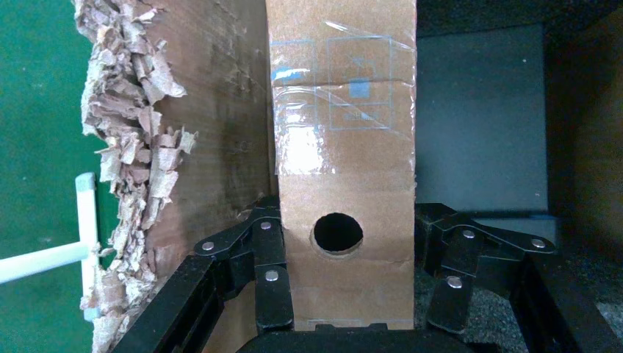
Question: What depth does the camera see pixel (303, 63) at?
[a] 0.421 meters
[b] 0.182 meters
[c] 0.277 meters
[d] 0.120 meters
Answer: d

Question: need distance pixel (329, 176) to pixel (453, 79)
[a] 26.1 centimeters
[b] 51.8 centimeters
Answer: a

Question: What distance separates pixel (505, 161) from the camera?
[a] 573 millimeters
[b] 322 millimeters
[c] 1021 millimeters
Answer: b

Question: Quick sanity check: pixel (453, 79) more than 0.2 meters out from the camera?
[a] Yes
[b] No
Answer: a

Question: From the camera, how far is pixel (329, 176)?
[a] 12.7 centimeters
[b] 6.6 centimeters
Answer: a

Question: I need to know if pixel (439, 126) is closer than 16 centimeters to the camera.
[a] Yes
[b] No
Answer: b

